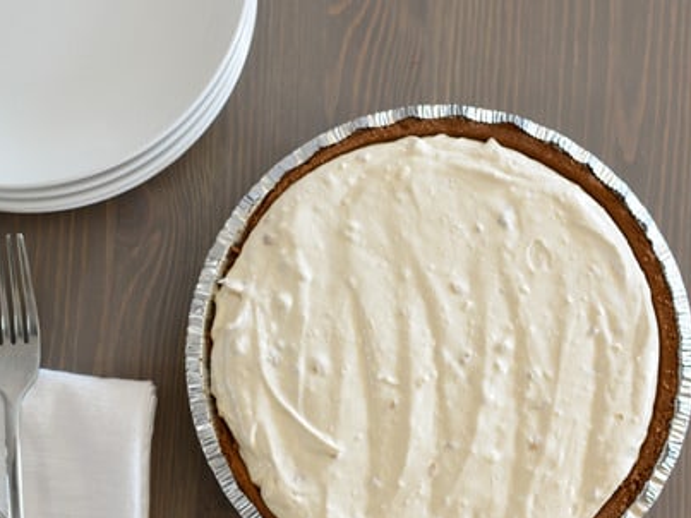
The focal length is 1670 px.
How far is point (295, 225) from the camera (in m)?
0.739
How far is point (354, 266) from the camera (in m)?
0.737
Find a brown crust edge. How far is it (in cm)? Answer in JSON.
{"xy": [666, 357], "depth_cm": 74.1}
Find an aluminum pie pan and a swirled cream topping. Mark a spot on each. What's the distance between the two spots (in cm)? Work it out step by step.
Aluminum pie pan: pixel (206, 397), depth ~ 74.8 cm
Swirled cream topping: pixel (434, 359), depth ~ 73.3 cm
Gap in the image plane ~ 10.2 cm
Depth gap = 74.8 - 73.3 = 1.5 cm
Distance = sqrt(gap in the image plane**2 + depth gap**2) = sqrt(10.2**2 + 1.5**2) = 10.3 cm
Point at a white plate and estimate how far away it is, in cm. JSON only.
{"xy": [86, 186], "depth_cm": 76.6}
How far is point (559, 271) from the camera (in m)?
0.734
